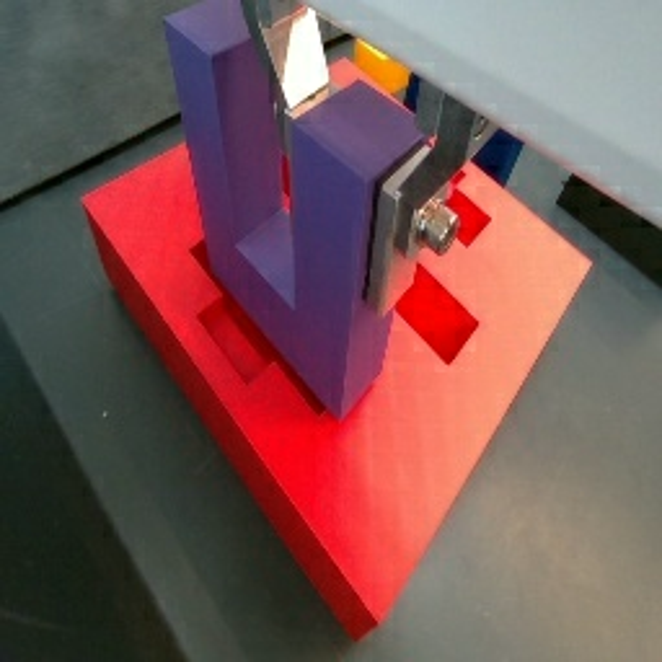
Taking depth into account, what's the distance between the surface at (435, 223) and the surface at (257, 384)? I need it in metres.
0.112 m.
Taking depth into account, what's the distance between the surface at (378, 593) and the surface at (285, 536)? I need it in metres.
0.059 m.
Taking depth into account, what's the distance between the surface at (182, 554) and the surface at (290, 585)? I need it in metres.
0.056 m.
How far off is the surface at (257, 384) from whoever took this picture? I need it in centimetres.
19.4 cm.
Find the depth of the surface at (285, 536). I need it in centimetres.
20.2 cm.
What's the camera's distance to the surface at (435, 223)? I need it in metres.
0.111 m.
